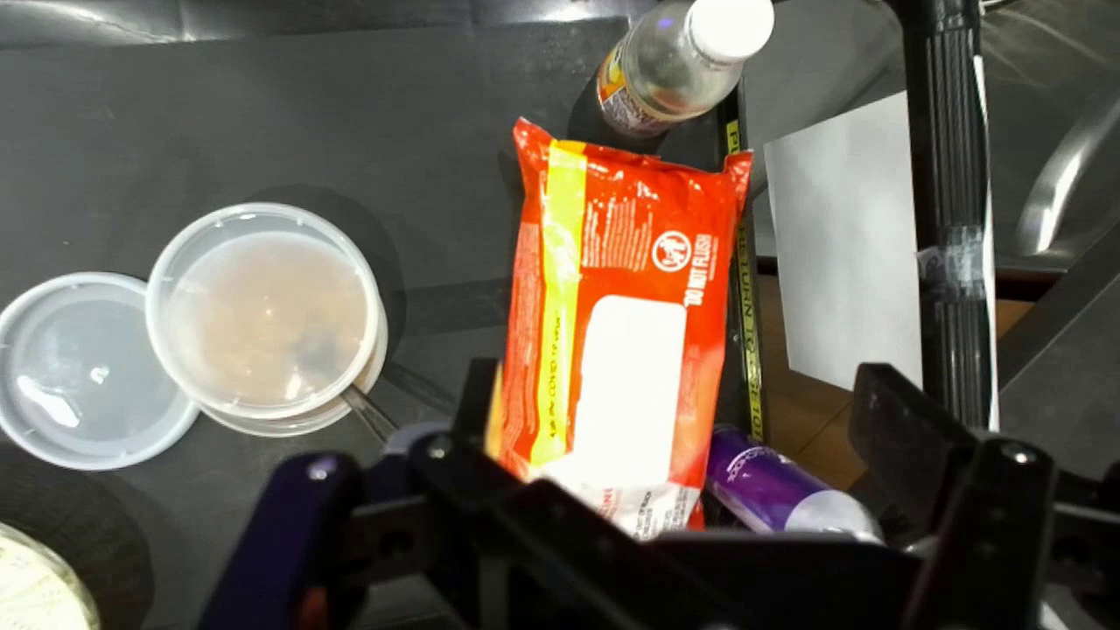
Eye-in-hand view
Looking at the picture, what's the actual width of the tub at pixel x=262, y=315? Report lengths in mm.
approx. 121 mm

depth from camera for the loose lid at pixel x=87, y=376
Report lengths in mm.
approx. 383 mm

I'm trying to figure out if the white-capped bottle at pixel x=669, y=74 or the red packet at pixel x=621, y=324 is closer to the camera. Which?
the white-capped bottle

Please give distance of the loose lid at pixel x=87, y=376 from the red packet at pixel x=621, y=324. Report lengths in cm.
approx. 32.0 cm

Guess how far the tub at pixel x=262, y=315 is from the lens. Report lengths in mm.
approx. 365 mm

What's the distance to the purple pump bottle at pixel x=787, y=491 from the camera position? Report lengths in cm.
approx. 34.3 cm

